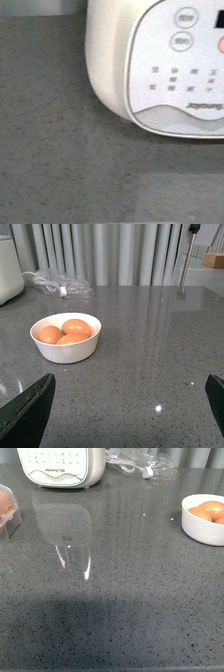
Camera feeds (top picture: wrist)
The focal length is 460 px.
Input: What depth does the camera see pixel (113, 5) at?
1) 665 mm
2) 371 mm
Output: 2)
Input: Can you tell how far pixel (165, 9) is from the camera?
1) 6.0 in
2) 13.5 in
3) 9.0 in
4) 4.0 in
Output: 2)
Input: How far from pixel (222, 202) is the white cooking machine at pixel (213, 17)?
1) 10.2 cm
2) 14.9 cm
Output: 2)
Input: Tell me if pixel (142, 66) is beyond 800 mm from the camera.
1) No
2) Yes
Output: 1)
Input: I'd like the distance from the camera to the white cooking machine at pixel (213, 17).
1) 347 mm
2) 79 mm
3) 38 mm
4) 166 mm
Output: 1)
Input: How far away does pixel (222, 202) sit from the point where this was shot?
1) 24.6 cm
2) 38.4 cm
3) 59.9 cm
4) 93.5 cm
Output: 2)
